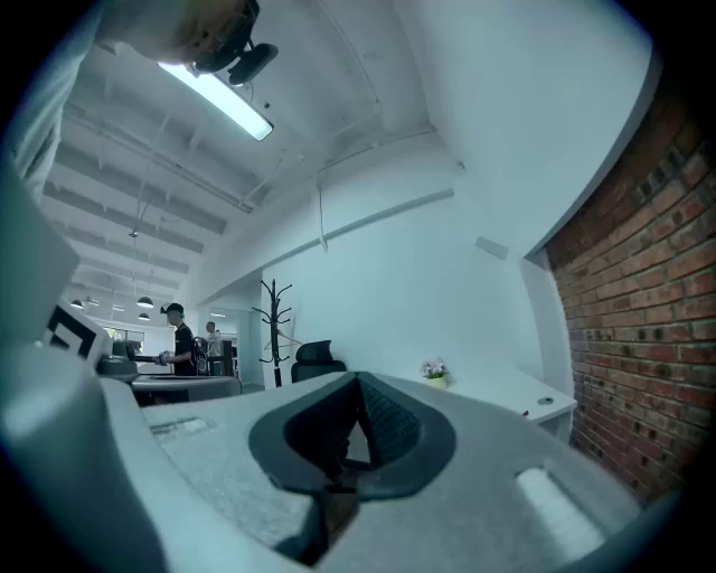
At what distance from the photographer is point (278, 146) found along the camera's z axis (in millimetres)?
1830

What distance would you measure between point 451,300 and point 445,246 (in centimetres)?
42.6

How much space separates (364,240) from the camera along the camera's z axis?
1.578 meters

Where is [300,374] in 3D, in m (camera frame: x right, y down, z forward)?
(-0.476, 0.701, 1.278)

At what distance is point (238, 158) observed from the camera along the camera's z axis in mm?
1909

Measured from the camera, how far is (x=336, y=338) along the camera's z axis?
1466mm

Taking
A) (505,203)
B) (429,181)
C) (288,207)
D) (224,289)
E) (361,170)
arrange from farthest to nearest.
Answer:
(224,289) > (288,207) > (361,170) > (429,181) > (505,203)

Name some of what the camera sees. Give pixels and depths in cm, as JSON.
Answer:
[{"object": "small flower pot", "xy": [435, 370], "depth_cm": 91.3}]

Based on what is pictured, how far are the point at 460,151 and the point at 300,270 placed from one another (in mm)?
2036

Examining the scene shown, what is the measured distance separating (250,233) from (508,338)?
3681 millimetres

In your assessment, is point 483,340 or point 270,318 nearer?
point 483,340

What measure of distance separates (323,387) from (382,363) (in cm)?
127.2

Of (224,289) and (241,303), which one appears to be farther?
(241,303)

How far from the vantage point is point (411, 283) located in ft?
4.186

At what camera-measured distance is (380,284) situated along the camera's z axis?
4.559 ft

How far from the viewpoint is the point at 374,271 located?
1.449 metres

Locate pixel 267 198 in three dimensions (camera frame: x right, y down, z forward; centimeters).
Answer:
(-165.8, -168.4, 268.4)

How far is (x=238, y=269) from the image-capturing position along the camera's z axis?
8.304 feet
